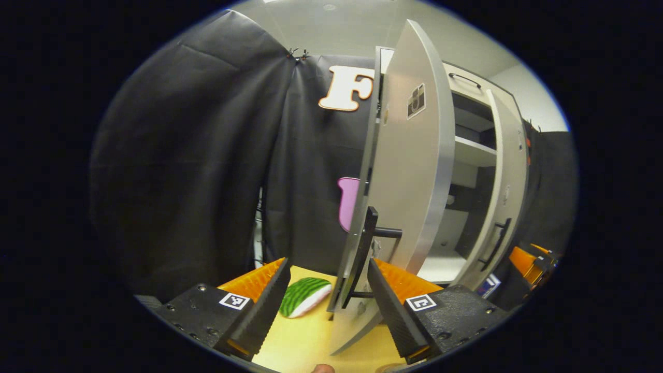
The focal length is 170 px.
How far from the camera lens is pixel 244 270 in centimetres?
56.7

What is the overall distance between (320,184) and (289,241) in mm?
363

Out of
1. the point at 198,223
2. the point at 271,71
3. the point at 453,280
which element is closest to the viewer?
the point at 453,280

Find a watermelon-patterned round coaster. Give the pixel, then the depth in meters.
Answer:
[304,296], 0.450 meters

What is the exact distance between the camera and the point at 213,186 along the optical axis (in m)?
0.421

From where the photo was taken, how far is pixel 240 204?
1.811 ft

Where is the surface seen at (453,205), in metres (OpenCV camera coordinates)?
(0.518, 0.075, 0.561)

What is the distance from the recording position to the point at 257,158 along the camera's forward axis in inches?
23.52

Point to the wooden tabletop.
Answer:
(305, 336)

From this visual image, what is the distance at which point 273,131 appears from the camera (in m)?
0.643

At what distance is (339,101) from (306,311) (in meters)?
0.991

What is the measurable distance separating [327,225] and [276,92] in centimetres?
73.9

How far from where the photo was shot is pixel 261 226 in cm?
74.8

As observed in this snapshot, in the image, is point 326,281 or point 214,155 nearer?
point 214,155

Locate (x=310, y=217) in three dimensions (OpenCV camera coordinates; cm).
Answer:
(-9.7, 14.4, 75.1)

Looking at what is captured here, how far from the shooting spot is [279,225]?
29.25 inches

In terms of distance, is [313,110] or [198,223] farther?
[313,110]

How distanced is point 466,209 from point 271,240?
93.4 cm

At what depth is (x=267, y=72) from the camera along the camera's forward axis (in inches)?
19.85
